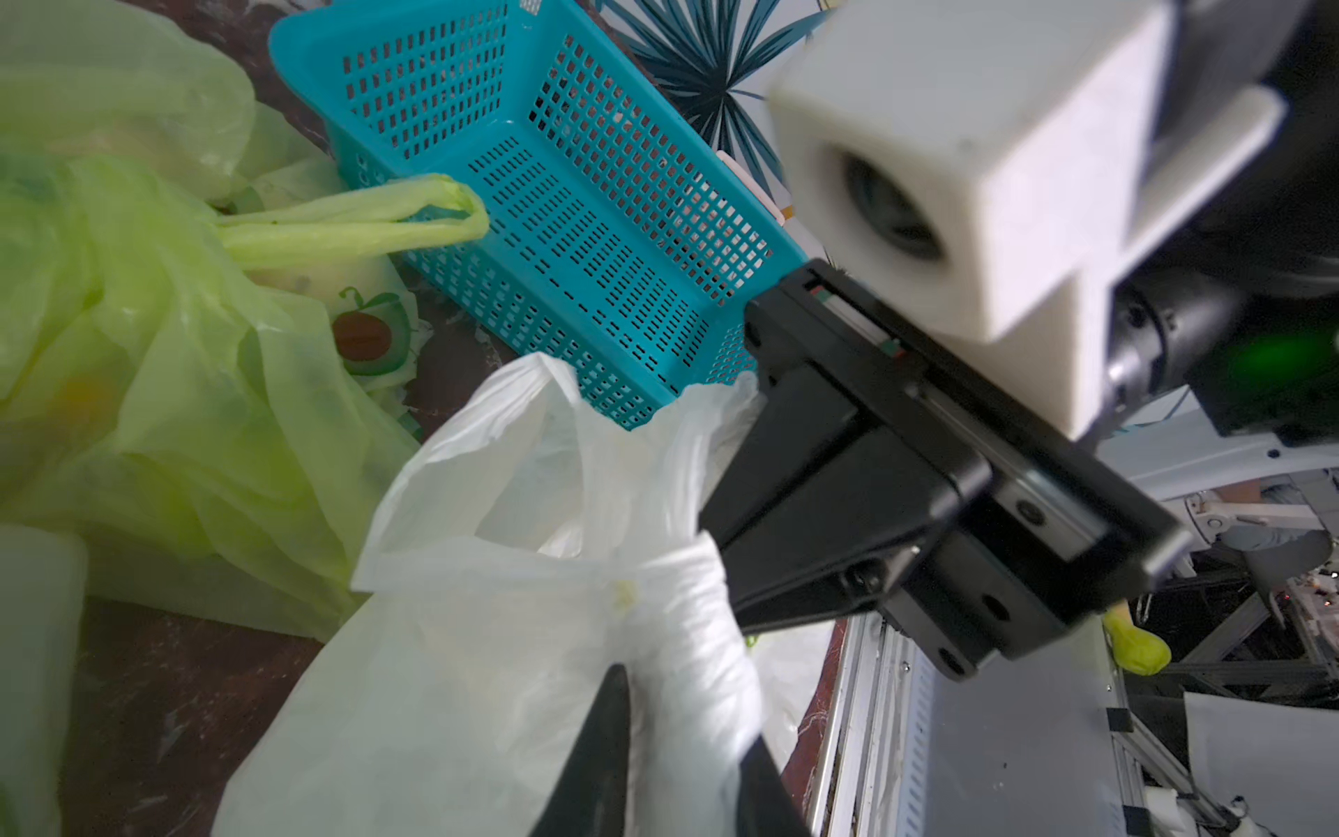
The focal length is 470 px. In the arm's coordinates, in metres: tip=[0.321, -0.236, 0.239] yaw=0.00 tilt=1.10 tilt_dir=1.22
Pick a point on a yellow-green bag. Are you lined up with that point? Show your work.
Yellow-green bag: pixel (180, 377)
Where the gripper would land if it went straight down: (438, 698)
Gap right in the image ~ -0.118 m
Gap up in the image ~ 0.079 m
Image right, in the arm's axes = (cos(yaw), sin(yaw)) = (cos(0.00), sin(0.00)) = (1.000, 0.000)
Image up, in the arm's axes = (-sin(yaw), cos(yaw)) = (0.000, 1.000)
Move = gap right * image right + gap up * image up = -0.118 * (1.000, 0.000) + 0.079 * (0.000, 1.000) = (-0.118, 0.079) m
New position = tip + move = (0.321, -0.236) + (-0.118, 0.079) = (0.203, -0.157) m
Length of the move = sqrt((-0.118)**2 + 0.079**2) = 0.142 m
Lined up (within 0.02 m)? 0.142 >= 0.02, so no
